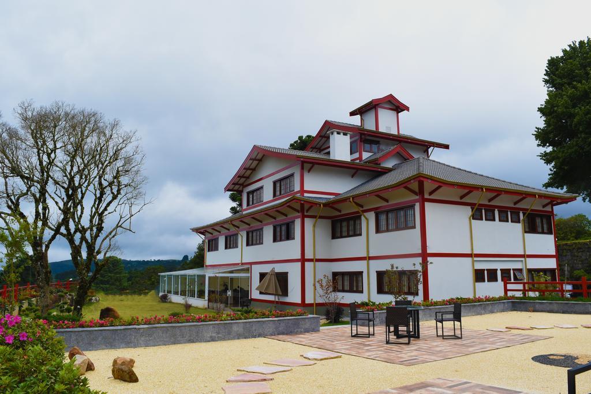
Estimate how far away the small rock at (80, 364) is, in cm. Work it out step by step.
Endpoints: (81, 354), (81, 374)
True size ≈ 35.7 cm
Size in the image = 374 - 354 = 20 px
Focal length ≈ 450 px
Distance from the camera = focal length · true size / size in the image = 450 · 35.7 / 20 = 803.3 cm
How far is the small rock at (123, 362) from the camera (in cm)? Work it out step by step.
Endpoints: (112, 361), (135, 362)
True size ≈ 39.5 cm
Size in the image = √((135 - 112)² + (362 - 361)²) = 23 px
Distance from the camera = focal length · true size / size in the image = 450 · 39.5 / 23 = 772.8 cm
